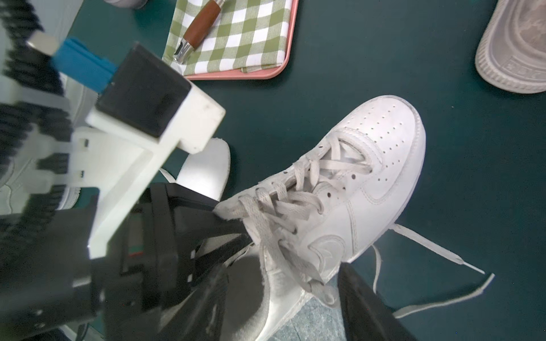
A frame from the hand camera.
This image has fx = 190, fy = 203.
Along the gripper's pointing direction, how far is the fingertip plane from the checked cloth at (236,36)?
0.319 meters

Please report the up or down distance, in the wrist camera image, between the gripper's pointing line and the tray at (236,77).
0.073 meters up

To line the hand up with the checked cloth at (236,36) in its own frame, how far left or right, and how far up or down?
0.069 meters left / 0.130 meters up

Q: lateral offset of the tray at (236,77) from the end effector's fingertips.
0.062 meters left

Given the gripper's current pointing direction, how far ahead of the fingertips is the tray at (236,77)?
0.260 meters

